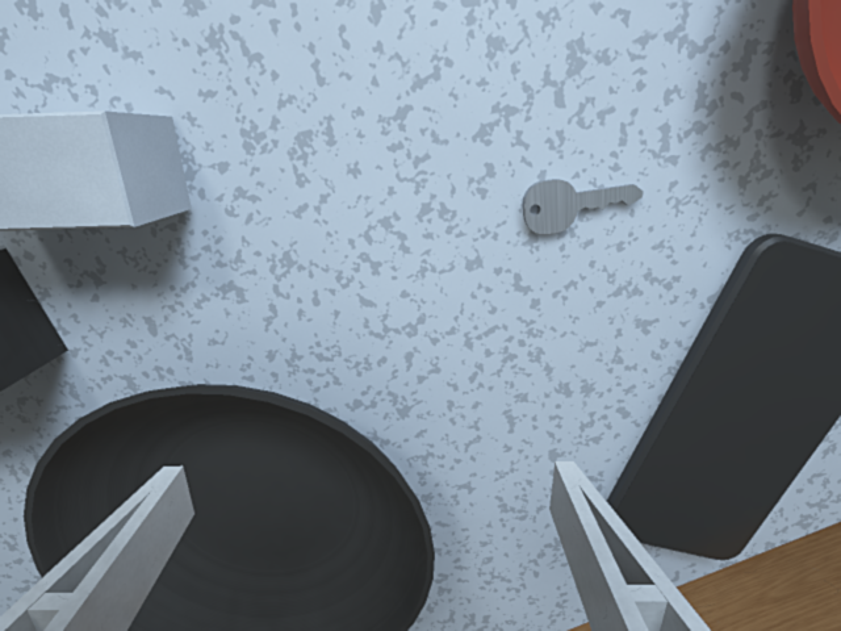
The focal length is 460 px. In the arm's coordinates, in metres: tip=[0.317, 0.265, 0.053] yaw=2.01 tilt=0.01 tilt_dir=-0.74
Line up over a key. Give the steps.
Key: at (568, 201)
Where the gripper would land: (396, 307)
Offset right in the picture ≈ 0.064 m
Offset up in the picture ≈ 0.043 m
Picture right, in the arm's axes = (cos(yaw), sin(yaw)) = (cos(2.01), sin(2.01)) = (-0.425, 0.905)
Picture up, in the arm's axes = (-sin(yaw), cos(yaw)) = (-0.905, -0.425)
Move = offset right * picture right + offset up * picture up = 0.064 * (-0.425, 0.905) + 0.043 * (-0.905, -0.425) = (-0.066, 0.040) m
New position = tip + move = (0.317, 0.265) + (-0.066, 0.040) = (0.251, 0.305) m
Distance to move = sqrt((-0.066)^2 + 0.040^2) = 0.077 m
Lined up already (within 0.02 m)? 0.077 >= 0.02, so no
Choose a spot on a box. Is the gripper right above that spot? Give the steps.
Box: at (88, 170)
Where the gripper would land: (396, 307)
Offset right in the picture ≈ -0.085 m
Offset up in the picture ≈ 0.057 m
Picture right, in the arm's axes = (cos(yaw), sin(yaw)) = (cos(2.01), sin(2.01)) = (-0.425, 0.905)
Picture up, in the arm's axes = (-sin(yaw), cos(yaw)) = (-0.905, -0.425)
Move = offset right * picture right + offset up * picture up = -0.085 * (-0.425, 0.905) + 0.057 * (-0.905, -0.425) = (-0.015, -0.101) m
New position = tip + move = (0.317, 0.265) + (-0.015, -0.101) = (0.302, 0.164) m
Distance to move = sqrt((-0.015)^2 + (-0.101)^2) = 0.102 m
Lined up (within 0.02 m)? 0.102 >= 0.02, so no
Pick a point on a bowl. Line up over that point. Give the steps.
Bowl: at (256, 508)
Where the gripper would land: (396, 307)
Offset right in the picture ≈ -0.070 m
Offset up in the picture ≈ -0.101 m
Picture right, in the arm's axes = (cos(yaw), sin(yaw)) = (cos(2.01), sin(2.01)) = (-0.425, 0.905)
Picture up, in the arm's axes = (-sin(yaw), cos(yaw)) = (-0.905, -0.425)
Move = offset right * picture right + offset up * picture up = -0.070 * (-0.425, 0.905) + (-0.101) * (-0.905, -0.425) = (0.121, -0.020) m
New position = tip + move = (0.317, 0.265) + (0.121, -0.020) = (0.438, 0.245) m
Distance to move = sqrt(0.121^2 + (-0.020)^2) = 0.123 m
Lined up already (within 0.02 m)? 0.123 >= 0.02, so no
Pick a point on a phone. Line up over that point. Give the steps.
Phone: at (741, 405)
Where the gripper would land: (396, 307)
Offset right in the picture ≈ 0.146 m
Offset up in the picture ≈ -0.042 m
Picture right, in the arm's axes = (cos(yaw), sin(yaw)) = (cos(2.01), sin(2.01)) = (-0.425, 0.905)
Picture up, in the arm's axes = (-sin(yaw), cos(yaw)) = (-0.905, -0.425)
Move = offset right * picture right + offset up * picture up = 0.146 * (-0.425, 0.905) + (-0.042) * (-0.905, -0.425) = (-0.024, 0.150) m
New position = tip + move = (0.317, 0.265) + (-0.024, 0.150) = (0.293, 0.415) m
Distance to move = sqrt((-0.024)^2 + 0.150^2) = 0.152 m
Lined up already (within 0.02 m)? 0.152 >= 0.02, so no
